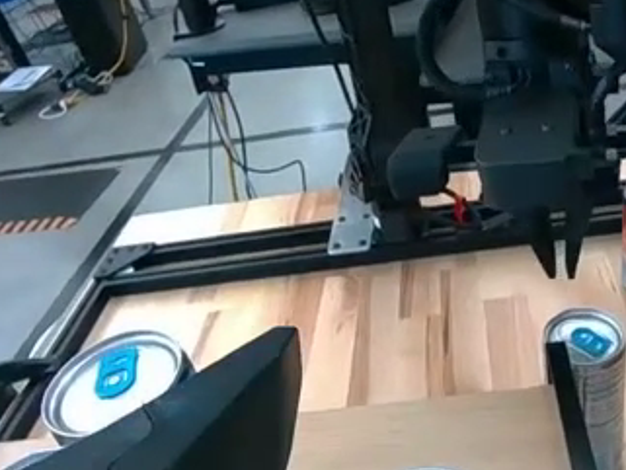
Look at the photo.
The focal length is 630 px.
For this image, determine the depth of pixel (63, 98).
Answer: ~4.123 metres
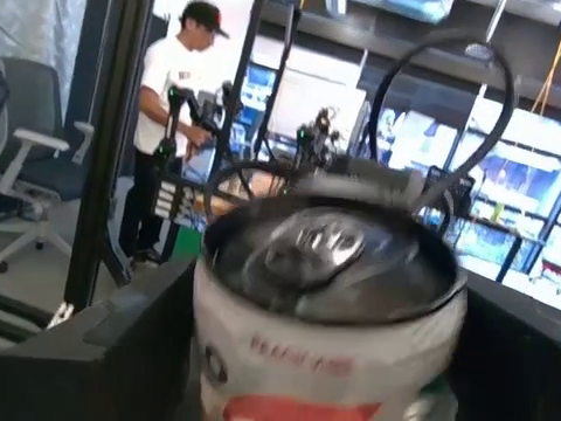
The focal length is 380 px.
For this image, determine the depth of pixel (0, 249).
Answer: ~2.182 metres
